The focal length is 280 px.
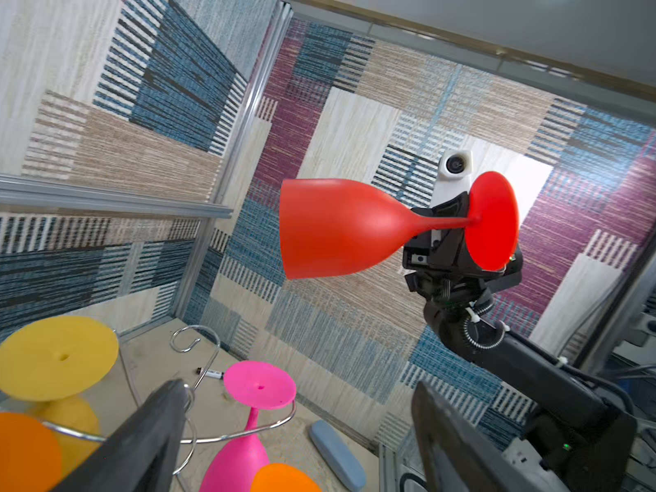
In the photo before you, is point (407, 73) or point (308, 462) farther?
point (407, 73)

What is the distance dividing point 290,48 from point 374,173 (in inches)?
16.50

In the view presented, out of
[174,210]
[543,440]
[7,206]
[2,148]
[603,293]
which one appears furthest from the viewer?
[603,293]

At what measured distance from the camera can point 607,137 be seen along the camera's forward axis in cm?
67.9

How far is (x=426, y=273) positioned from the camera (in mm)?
378

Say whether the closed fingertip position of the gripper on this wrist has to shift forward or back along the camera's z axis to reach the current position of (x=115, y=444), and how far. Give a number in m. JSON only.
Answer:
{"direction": "back", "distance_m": 0.035}

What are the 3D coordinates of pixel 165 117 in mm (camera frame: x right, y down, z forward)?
(-348, -258, 546)

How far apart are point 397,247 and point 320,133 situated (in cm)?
62.3

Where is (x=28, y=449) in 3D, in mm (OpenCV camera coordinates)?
(-167, 107, 138)

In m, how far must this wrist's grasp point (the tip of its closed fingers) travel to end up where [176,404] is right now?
0.037

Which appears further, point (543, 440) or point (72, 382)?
point (543, 440)

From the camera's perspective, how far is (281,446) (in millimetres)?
641

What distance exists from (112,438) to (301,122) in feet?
2.671

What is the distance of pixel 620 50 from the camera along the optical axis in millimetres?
1923

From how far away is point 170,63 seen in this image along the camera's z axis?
500 mm

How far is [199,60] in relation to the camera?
0.562 metres

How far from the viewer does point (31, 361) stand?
180 millimetres

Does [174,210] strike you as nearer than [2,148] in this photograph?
No

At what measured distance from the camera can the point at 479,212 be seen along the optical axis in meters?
0.235

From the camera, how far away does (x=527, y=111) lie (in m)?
0.690

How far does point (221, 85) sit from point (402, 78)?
463 mm

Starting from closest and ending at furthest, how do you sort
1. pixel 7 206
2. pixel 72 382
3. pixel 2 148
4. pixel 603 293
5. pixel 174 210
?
pixel 72 382, pixel 2 148, pixel 7 206, pixel 174 210, pixel 603 293

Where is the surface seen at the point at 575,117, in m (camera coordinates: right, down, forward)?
(0.549, -0.271, 0.680)

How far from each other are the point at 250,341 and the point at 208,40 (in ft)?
2.524

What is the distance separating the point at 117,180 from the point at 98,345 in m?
0.425

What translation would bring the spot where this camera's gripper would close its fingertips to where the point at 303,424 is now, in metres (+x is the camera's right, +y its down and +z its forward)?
(-0.058, 0.388, 0.635)

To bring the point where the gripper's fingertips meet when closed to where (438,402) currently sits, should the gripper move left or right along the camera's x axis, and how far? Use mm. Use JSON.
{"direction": "right", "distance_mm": 45}
